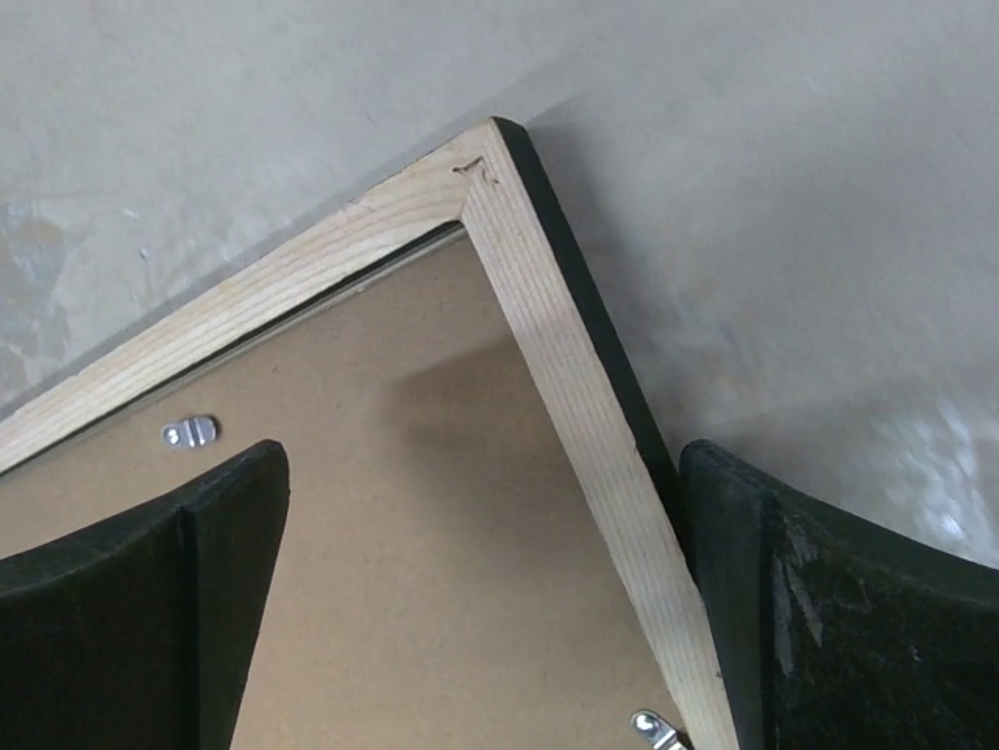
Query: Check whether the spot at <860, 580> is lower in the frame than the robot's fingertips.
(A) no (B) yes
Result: (B) yes
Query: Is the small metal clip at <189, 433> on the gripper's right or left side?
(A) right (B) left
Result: (B) left
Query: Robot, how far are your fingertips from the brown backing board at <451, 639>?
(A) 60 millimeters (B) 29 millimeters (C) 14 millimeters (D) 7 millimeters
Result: (A) 60 millimeters
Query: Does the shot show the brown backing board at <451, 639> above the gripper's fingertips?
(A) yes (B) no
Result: (B) no
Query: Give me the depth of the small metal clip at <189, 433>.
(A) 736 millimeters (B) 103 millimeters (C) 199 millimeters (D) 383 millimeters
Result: (C) 199 millimeters
